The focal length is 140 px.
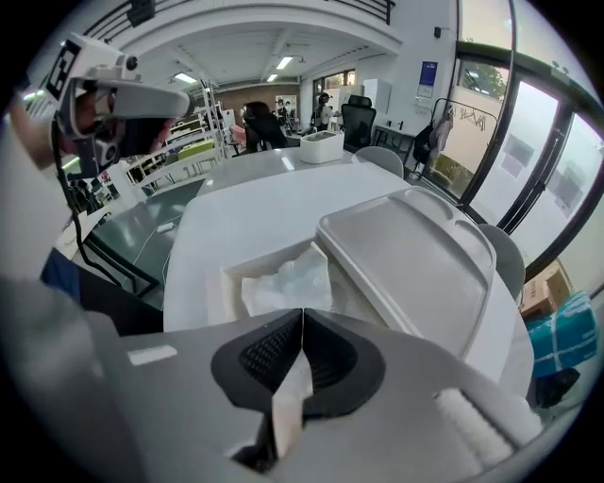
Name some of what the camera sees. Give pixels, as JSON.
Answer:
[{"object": "lid", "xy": [415, 250]}, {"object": "box", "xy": [230, 276]}]

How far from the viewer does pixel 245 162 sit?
1.677ft

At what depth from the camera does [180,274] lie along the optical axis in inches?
7.39

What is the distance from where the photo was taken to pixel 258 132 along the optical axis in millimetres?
1315

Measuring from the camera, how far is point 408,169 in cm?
207.2

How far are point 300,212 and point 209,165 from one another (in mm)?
3173

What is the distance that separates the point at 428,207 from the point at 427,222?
45mm

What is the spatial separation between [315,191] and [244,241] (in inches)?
8.39

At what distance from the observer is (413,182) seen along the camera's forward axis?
6.352 feet

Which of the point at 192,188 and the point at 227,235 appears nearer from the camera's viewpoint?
the point at 227,235

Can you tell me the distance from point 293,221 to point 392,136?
115.11 inches

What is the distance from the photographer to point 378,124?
2029 mm

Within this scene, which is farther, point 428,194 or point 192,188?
point 192,188

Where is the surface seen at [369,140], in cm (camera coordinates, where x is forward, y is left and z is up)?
(170.4, -93.3, 143.5)

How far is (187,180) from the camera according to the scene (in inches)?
86.67

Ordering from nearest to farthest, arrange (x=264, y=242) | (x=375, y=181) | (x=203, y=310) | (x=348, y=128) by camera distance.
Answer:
1. (x=203, y=310)
2. (x=264, y=242)
3. (x=375, y=181)
4. (x=348, y=128)

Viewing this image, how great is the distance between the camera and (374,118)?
1512mm

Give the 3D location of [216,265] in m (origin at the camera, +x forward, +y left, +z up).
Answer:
(0.202, 0.141, -0.043)
